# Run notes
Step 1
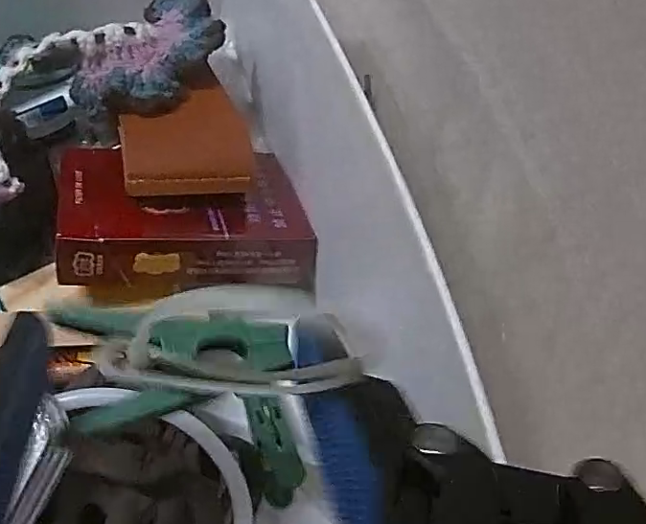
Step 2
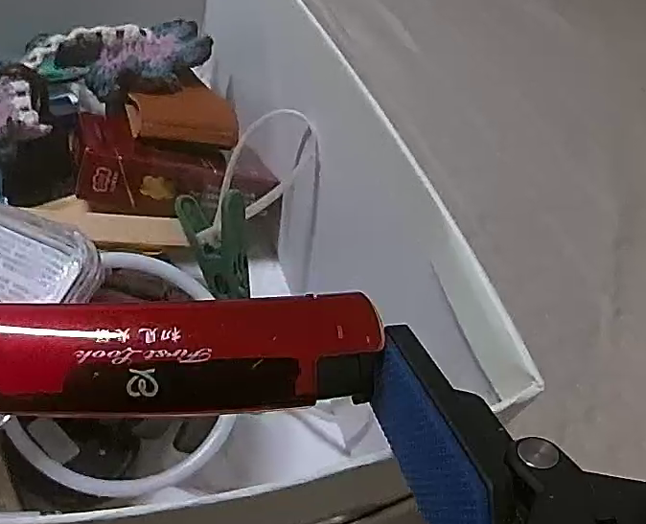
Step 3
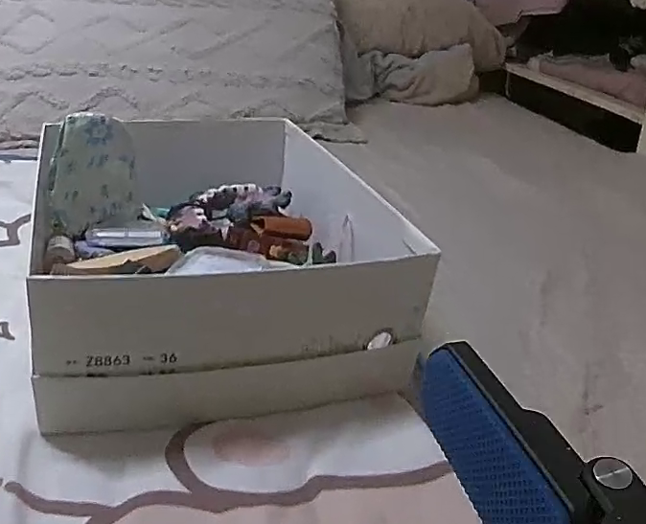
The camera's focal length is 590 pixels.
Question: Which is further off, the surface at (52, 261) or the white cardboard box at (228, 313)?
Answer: It would be the surface at (52, 261).

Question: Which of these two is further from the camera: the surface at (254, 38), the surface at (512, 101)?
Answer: the surface at (512, 101)

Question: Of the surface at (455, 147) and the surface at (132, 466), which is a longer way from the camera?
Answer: It's the surface at (455, 147).

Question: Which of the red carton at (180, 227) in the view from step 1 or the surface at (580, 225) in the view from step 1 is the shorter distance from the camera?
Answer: The red carton at (180, 227) in the view from step 1, it seems.

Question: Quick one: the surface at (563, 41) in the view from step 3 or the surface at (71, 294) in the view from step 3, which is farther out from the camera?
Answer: I think the surface at (563, 41) in the view from step 3.

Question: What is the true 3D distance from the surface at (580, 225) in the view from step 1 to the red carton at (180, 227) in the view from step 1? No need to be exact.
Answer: My estimate is 8 inches.

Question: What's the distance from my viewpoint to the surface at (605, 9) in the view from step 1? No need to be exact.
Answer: Roughly 14 inches from the viewpoint.

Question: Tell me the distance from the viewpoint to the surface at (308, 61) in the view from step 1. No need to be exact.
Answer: The surface at (308, 61) in the view from step 1 sits about 7 inches away.

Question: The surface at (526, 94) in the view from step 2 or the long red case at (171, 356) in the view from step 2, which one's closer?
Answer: The nearer one is the long red case at (171, 356) in the view from step 2.

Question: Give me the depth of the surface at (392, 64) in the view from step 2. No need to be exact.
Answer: Estimated at 18 inches.

